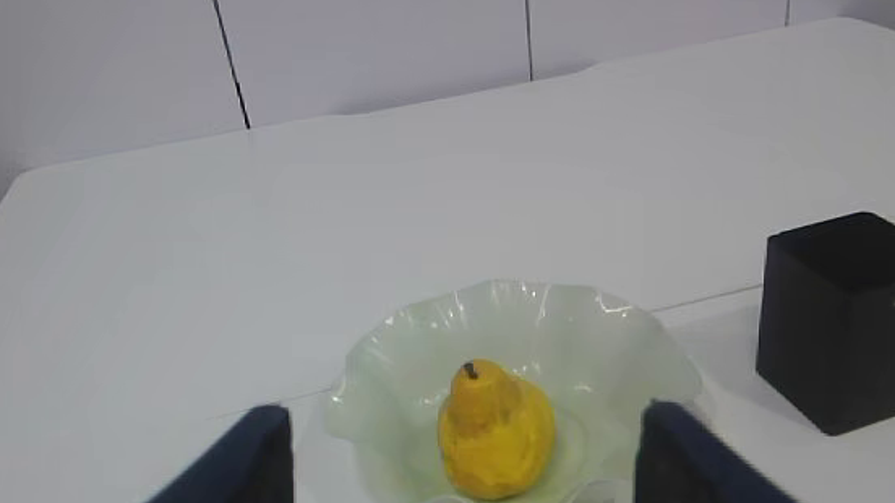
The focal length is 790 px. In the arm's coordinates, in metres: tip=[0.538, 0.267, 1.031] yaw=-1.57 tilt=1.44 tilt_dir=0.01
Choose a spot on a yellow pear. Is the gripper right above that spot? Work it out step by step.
Yellow pear: at (496, 432)
Spot straight below the gripper: below the image
Error right in the image: about 0.007 m
Error up in the image: about 0.243 m
Image right, in the arm's axes = (cos(yaw), sin(yaw)) = (cos(-1.57), sin(-1.57)) = (0.001, -1.000)
Image up, in the arm's axes = (-sin(yaw), cos(yaw)) = (1.000, 0.001)
Move = error right * image right + error up * image up = 0.007 * (0.001, -1.000) + 0.243 * (1.000, 0.001) = (0.243, -0.007) m
Target = tip + move = (0.538, 0.267) + (0.243, -0.007) = (0.781, 0.260) m
Length of the move = sqrt(0.243^2 + (-0.007)^2) = 0.243 m
Lined up (within 0.02 m)? 0.243 >= 0.02, so no
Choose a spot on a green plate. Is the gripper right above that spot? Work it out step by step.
Green plate: at (628, 357)
Spot straight below the gripper: below the image
Error right in the image: about 0.095 m
Error up in the image: about 0.326 m
Image right, in the arm's axes = (cos(yaw), sin(yaw)) = (cos(-1.57), sin(-1.57)) = (0.001, -1.000)
Image up, in the arm's axes = (-sin(yaw), cos(yaw)) = (1.000, 0.001)
Move = error right * image right + error up * image up = 0.095 * (0.001, -1.000) + 0.326 * (1.000, 0.001) = (0.326, -0.095) m
Target = tip + move = (0.538, 0.267) + (0.326, -0.095) = (0.864, 0.172) m
Length of the move = sqrt(0.326^2 + (-0.095)^2) = 0.340 m
Lined up (within 0.02 m)? 0.340 >= 0.02, so no
